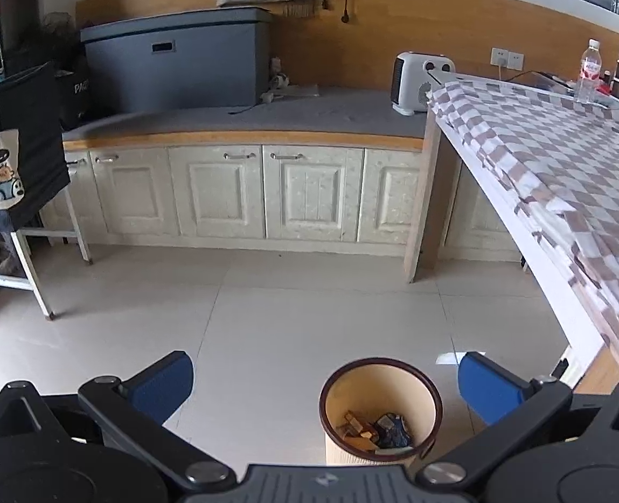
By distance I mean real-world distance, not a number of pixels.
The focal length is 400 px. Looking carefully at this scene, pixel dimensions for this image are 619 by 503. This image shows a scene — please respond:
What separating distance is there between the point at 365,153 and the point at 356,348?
629mm

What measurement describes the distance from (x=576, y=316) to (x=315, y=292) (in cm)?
104.5

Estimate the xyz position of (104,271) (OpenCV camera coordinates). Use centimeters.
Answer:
(-81.1, 7.5, 144.8)

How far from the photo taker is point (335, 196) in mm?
1404

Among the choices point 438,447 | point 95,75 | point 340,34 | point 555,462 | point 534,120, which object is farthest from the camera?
point 340,34

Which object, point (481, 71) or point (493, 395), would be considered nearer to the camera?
point (493, 395)

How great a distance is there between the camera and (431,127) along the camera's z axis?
3.731 ft

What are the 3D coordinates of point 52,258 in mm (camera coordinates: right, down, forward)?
(-1135, 25, 1517)

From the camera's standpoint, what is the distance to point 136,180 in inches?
55.29

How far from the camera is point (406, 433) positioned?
0.821 m

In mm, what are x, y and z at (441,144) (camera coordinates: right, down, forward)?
(396, -326, 1143)

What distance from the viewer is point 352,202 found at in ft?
4.643

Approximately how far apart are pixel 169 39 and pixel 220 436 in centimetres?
132.4

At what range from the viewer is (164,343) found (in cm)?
116.3

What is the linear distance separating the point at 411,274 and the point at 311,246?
0.395 m

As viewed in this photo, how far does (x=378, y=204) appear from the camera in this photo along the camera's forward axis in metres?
1.408

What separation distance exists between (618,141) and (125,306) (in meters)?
1.531

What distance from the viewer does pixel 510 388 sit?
0.103 meters

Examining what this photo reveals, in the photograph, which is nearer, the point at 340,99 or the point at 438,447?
the point at 438,447

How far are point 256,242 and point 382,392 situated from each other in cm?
85.5

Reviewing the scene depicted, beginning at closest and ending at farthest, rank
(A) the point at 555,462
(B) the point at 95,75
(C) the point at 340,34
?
(A) the point at 555,462
(B) the point at 95,75
(C) the point at 340,34

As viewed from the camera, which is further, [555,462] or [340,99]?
[340,99]

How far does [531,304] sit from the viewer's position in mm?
1311
